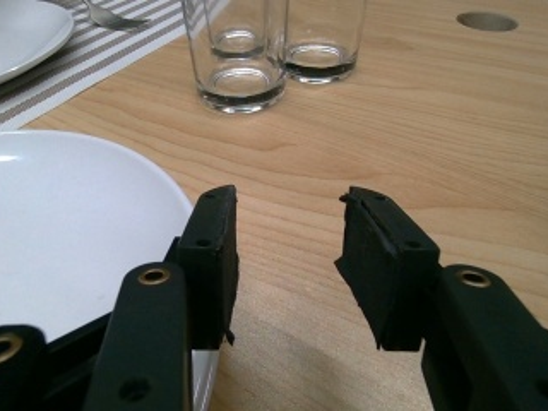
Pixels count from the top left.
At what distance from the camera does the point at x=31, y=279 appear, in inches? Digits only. 5.5
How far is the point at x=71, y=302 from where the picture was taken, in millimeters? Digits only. 133
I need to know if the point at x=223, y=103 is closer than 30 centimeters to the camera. yes
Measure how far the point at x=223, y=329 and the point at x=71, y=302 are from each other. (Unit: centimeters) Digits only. 8.3
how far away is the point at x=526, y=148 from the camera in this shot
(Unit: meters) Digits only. 0.203
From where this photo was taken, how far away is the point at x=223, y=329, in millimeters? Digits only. 80
